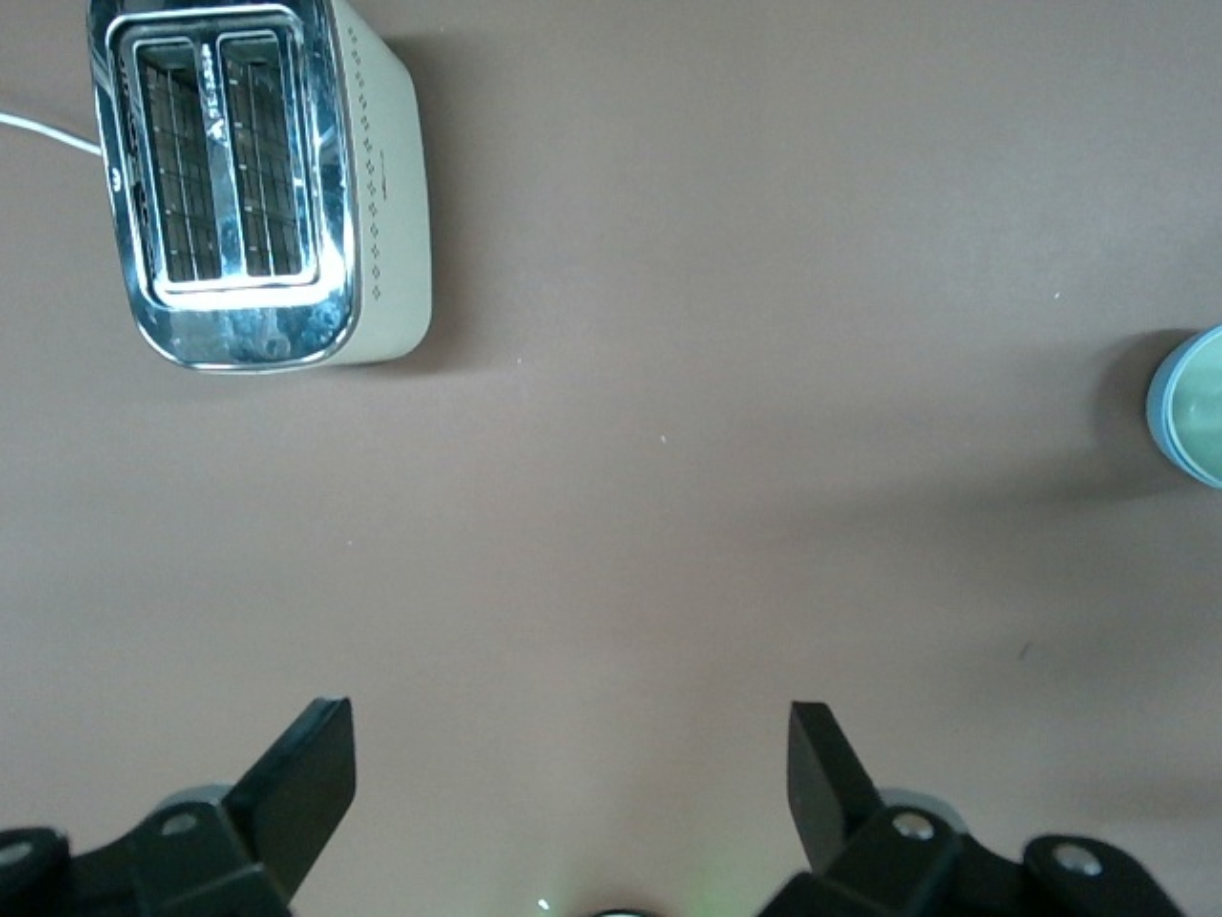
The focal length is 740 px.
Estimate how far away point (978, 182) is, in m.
0.584
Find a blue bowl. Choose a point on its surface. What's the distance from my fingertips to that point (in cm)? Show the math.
Where the fingertips would meet: at (570, 746), depth ≈ 16.4 cm
Blue bowl: at (1186, 390), depth ≈ 54.4 cm
Ahead = object depth − fingertip depth = 54.4 − 16.4 = 38.0 cm
Right of the fingertips ≈ 43.3 cm
Down from the fingertips ≈ -11.9 cm
Total distance = √(ahead² + right² + down²) = √(38.0² + 43.3² + (-11.9)²) = 58.8 cm
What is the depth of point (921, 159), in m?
0.584
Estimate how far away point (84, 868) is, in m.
0.103
